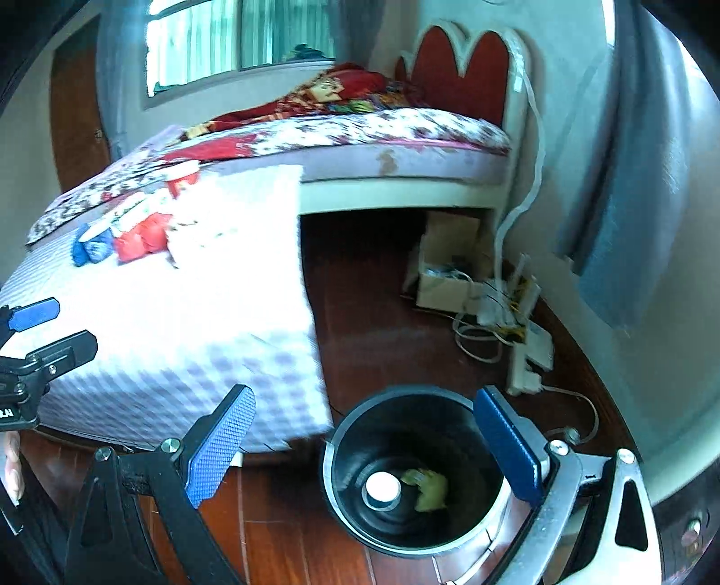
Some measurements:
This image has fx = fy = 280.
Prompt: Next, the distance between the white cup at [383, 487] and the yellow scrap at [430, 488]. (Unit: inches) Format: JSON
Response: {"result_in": 4.2}

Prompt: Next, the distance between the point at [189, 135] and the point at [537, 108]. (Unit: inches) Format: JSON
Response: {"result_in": 62.8}

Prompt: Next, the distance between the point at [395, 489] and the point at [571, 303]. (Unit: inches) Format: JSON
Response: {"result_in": 27.4}

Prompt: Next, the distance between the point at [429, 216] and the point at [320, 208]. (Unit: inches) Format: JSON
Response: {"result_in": 15.7}

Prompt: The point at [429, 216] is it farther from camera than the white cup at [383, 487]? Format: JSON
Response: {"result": true}

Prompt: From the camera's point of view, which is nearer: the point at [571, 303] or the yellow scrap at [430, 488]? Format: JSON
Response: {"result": "yellow scrap at [430, 488]"}

